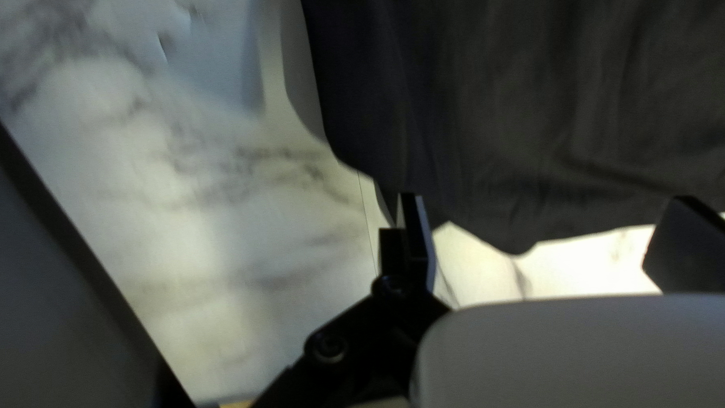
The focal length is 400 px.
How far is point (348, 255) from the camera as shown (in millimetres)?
256

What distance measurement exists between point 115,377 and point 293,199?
180mm

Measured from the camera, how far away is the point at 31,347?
0.221 m

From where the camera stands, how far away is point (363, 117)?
19.4 centimetres

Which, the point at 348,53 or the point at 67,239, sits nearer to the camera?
the point at 348,53

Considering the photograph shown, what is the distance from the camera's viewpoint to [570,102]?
208mm

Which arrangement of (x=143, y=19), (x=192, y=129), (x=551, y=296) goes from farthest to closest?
(x=551, y=296) → (x=192, y=129) → (x=143, y=19)

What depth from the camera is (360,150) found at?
20.2 cm

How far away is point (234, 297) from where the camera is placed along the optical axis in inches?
10.39

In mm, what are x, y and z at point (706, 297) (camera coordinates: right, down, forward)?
(70, 17, 84)

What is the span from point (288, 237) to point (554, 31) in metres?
0.172

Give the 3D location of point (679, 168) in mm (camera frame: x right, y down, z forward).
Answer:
(180, -27, 235)

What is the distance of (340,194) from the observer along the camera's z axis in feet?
0.755

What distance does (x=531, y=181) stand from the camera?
0.229 m

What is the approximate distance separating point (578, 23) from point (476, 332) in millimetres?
173

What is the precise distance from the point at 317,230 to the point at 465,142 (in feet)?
0.315

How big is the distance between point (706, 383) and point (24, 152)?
0.257 m

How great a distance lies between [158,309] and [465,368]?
0.242m

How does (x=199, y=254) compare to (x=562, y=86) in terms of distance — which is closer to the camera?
(x=562, y=86)

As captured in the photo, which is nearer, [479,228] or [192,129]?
[192,129]

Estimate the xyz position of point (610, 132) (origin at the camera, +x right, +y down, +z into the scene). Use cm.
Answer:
(13.1, -4.4, 22.0)

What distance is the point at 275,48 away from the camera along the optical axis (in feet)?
0.600

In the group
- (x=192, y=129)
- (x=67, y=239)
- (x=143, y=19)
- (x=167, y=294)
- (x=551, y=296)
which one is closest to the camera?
(x=143, y=19)
